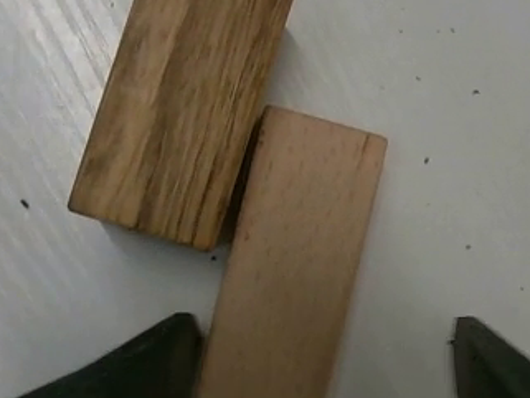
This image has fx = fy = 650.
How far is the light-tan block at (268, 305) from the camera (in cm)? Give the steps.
Real size ≈ 3.0 cm
Edges: (218, 293), (344, 323)
Size in pixels = √((344 − 218)² + (323 − 293)²) = 130 px
Distance = focal length × real size / size in pixels = 650 × 3.0 / 130 = 15.0 cm
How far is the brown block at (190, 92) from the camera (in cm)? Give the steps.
Real size ≈ 3.0 cm
Edges: (112, 67), (259, 115)
Size in pixels = √((259 − 112)² + (115 − 67)²) = 155 px
Distance = focal length × real size / size in pixels = 650 × 3.0 / 155 = 12.6 cm
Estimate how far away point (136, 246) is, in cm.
15.5
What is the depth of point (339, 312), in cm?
15.1
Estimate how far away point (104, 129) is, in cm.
12.6
